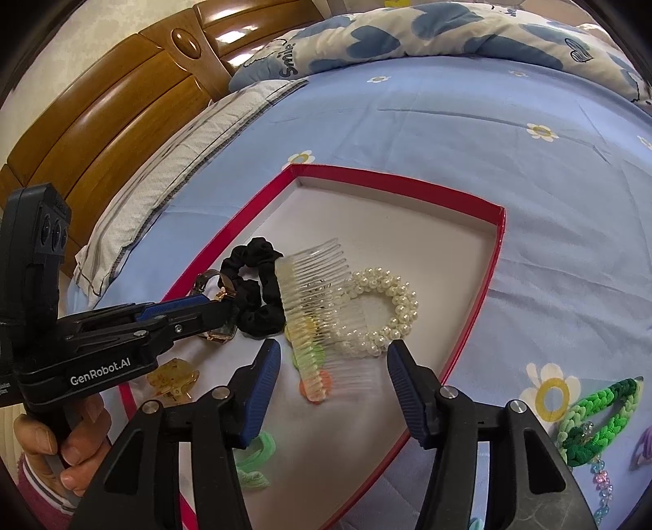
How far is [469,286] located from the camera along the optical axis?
5.54 inches

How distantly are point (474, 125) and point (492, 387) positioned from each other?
0.924 feet

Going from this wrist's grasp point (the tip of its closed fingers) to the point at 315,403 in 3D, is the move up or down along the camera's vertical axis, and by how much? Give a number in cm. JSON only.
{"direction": "down", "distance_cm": 3.5}

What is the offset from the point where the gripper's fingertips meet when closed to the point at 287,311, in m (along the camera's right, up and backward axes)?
(-0.027, 0.018, -0.019)

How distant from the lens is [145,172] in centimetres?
45.4

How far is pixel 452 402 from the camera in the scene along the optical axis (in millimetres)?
69

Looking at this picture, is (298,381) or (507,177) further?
(507,177)

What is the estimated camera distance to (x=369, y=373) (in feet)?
0.437

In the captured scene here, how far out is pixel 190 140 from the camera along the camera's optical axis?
42.1 centimetres

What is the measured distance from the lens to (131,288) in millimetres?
287

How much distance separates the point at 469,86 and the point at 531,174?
10.35 inches

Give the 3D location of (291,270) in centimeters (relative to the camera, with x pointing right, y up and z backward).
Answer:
(-2.3, 0.6, -14.4)

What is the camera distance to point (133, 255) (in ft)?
1.147

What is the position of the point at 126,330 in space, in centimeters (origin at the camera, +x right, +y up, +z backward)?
(-10.2, -2.5, -9.2)

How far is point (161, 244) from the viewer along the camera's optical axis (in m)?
0.316

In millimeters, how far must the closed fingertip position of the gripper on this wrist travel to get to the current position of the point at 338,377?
21

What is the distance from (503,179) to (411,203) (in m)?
0.095

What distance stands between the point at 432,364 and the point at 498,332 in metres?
0.044

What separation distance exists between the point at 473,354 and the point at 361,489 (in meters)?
0.092

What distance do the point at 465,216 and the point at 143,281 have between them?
1.261 feet

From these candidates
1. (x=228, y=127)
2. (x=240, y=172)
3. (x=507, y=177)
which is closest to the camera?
(x=507, y=177)

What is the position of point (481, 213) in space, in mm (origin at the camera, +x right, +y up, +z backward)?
(105, 47, -149)

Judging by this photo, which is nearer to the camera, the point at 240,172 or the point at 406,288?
the point at 406,288

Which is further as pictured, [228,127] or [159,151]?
[159,151]

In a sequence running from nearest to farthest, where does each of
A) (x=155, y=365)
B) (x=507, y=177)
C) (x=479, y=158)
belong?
(x=155, y=365) < (x=507, y=177) < (x=479, y=158)

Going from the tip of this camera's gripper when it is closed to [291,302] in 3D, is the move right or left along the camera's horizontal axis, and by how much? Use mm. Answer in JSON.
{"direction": "left", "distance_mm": 25}

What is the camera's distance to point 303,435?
0.124 metres
